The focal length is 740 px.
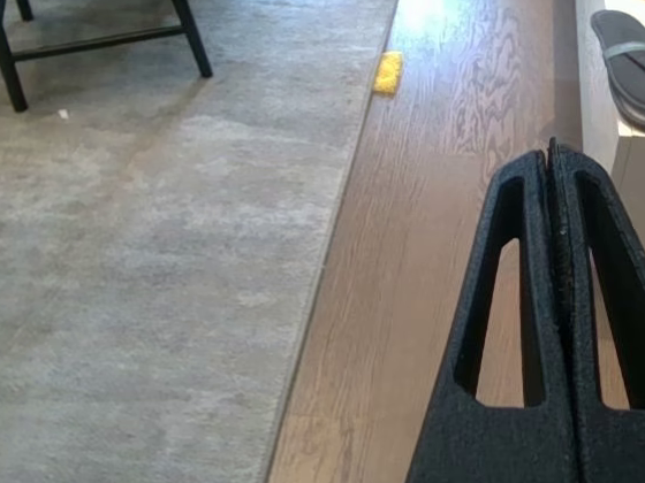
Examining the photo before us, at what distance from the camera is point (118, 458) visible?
3.851 ft

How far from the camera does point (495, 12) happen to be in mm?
1888

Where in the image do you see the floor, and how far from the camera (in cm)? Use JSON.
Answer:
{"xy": [440, 244], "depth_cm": 138.0}

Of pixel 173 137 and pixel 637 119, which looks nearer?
pixel 637 119

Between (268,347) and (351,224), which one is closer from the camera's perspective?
(268,347)

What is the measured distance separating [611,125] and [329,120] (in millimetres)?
743

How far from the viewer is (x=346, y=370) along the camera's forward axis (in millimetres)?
1222

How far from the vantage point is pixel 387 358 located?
1.230m

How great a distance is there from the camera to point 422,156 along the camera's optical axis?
1542 millimetres

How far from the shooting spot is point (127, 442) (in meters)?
1.188

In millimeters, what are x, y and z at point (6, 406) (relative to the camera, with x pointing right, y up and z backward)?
(-465, -246, -1256)

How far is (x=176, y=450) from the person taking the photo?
3.833ft

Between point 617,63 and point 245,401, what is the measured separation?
76.0cm

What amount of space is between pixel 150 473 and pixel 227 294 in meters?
0.322

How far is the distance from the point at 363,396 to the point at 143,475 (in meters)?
0.328

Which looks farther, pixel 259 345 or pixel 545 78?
pixel 545 78

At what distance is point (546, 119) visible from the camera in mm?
1596

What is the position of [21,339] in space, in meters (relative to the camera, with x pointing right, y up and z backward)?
(-0.474, -0.155, -1.334)
